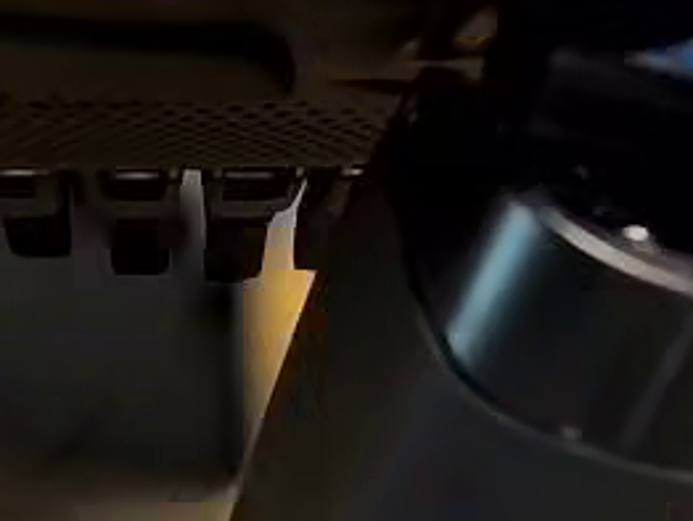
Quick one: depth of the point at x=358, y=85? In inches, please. 3 inches
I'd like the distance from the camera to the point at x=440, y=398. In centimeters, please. 6 centimeters
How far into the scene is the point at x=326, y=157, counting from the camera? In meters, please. 0.09 meters
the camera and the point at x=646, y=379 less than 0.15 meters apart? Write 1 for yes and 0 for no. 1
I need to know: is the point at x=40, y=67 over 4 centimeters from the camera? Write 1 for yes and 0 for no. 1
